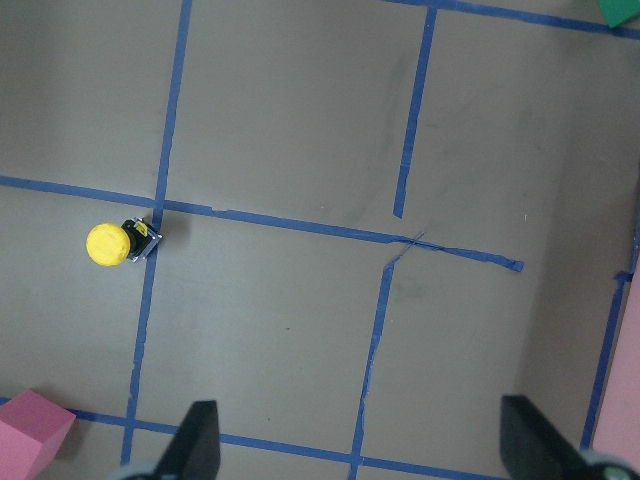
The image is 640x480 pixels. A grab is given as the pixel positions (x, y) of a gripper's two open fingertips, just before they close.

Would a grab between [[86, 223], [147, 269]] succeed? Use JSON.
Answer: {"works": true}

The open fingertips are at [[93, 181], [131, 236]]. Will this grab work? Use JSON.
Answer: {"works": false, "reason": "finger_hits_object"}

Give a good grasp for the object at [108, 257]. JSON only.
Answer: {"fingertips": [[116, 211], [131, 272]]}

